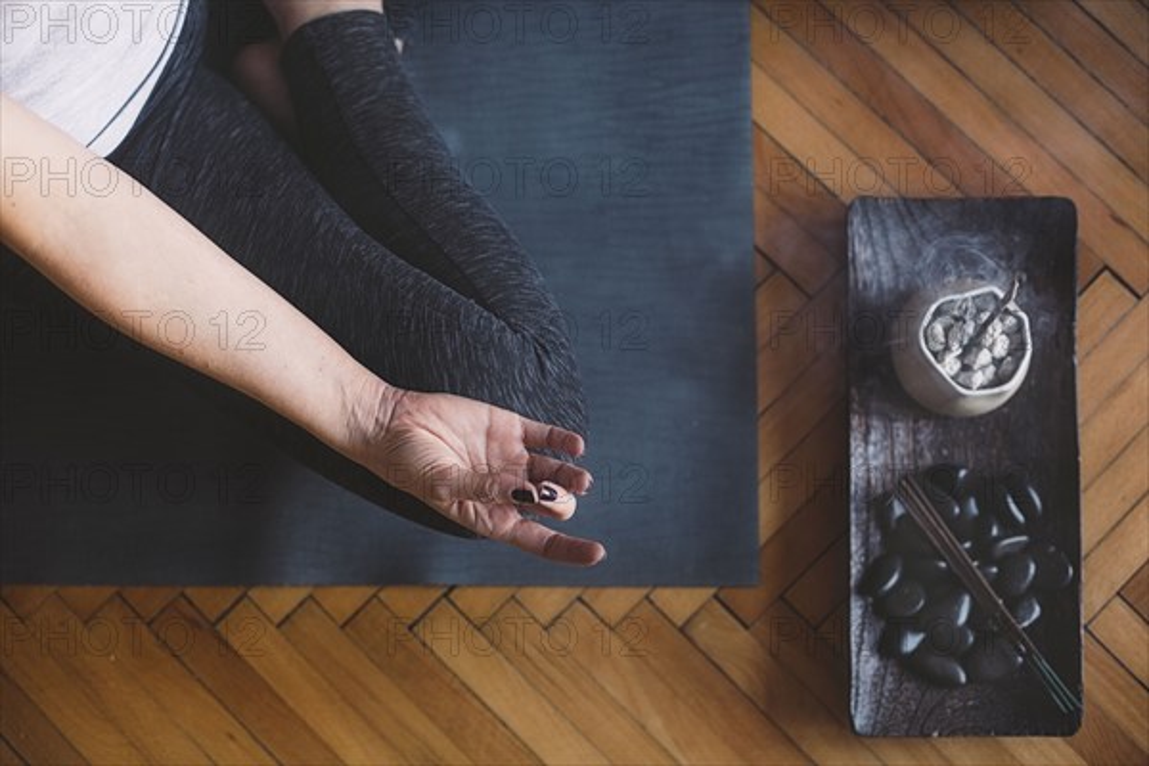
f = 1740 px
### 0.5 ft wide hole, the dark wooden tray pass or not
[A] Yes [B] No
B

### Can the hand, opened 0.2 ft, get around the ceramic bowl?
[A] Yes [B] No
B

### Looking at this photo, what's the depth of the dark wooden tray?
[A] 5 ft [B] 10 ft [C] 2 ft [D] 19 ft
A

